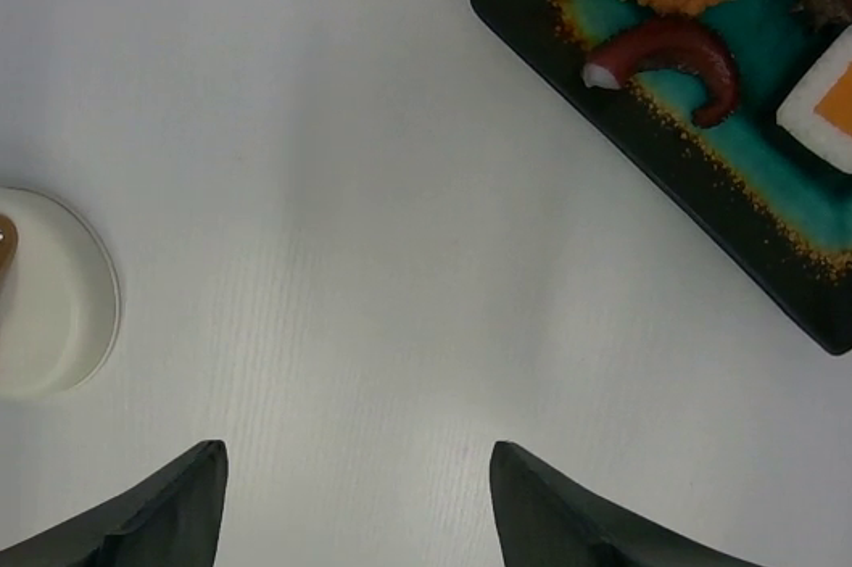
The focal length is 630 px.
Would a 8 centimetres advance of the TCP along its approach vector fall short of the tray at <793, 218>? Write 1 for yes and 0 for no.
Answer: 1
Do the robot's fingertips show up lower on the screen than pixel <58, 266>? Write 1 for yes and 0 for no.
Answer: 1.
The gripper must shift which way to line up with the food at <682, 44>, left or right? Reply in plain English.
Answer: The lateral correction needed for the food at <682, 44> is to the right.
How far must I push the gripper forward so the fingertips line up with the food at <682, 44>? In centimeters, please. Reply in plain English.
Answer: The forward distance from the fingertips along the gripper's pointing direction to the food at <682, 44> is 15.9 centimetres.
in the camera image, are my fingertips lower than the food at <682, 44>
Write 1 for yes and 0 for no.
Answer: 1.
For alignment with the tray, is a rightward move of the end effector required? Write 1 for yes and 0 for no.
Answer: 1
